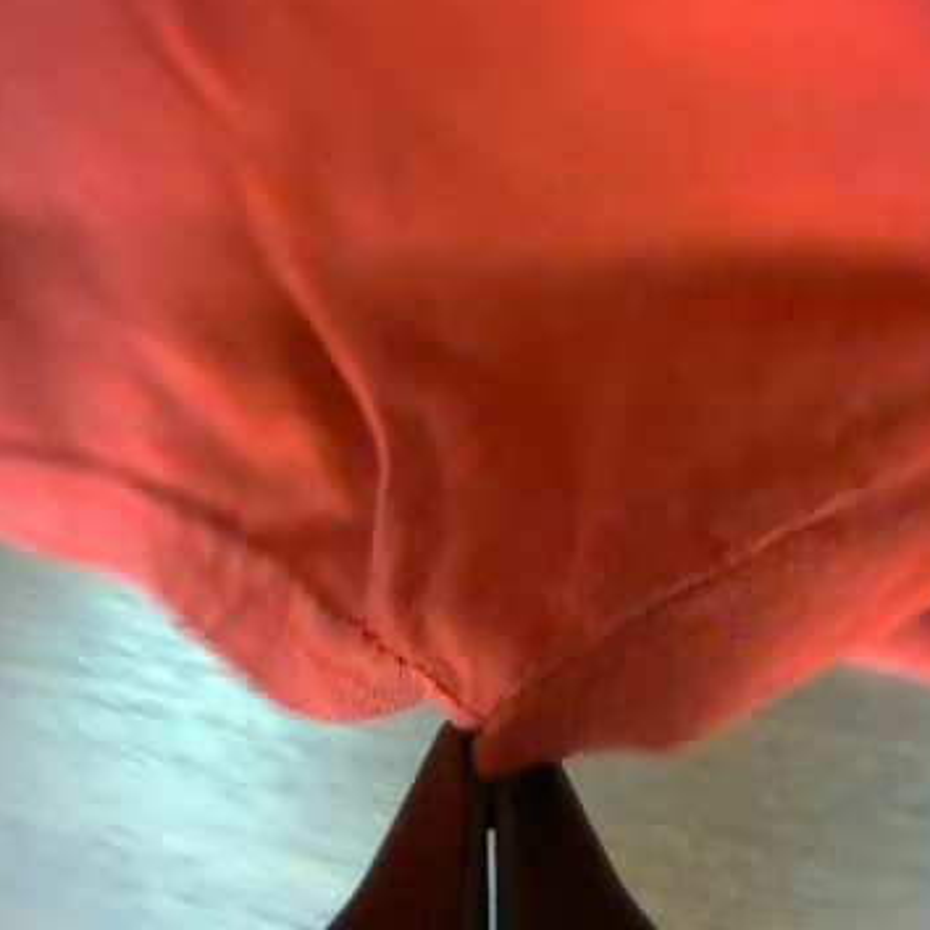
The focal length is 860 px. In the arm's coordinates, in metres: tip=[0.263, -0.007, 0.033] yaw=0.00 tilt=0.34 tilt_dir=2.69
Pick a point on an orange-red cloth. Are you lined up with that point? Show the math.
Orange-red cloth: at (526, 458)
Where the gripper would land: (551, 651)
Error right in the picture ≈ -0.005 m
Error up in the picture ≈ 0.026 m
Picture right, in the arm's axes = (cos(yaw), sin(yaw)) = (cos(0.00), sin(0.00)) = (1.000, 0.000)
Picture up, in the arm's axes = (-sin(yaw), cos(yaw)) = (0.000, 1.000)
Move = error right × picture right + error up × picture up = -0.005 × (1.000, 0.000) + 0.026 × (0.000, 1.000) = (-0.005, 0.026) m
New position = tip + move = (0.263, -0.007) + (-0.005, 0.026) = (0.258, 0.019) m
Distance to move = √((-0.005)² + 0.026²) = 0.026 m
Lined up (within 0.02 m)? 0.026 ≥ 0.02, so no
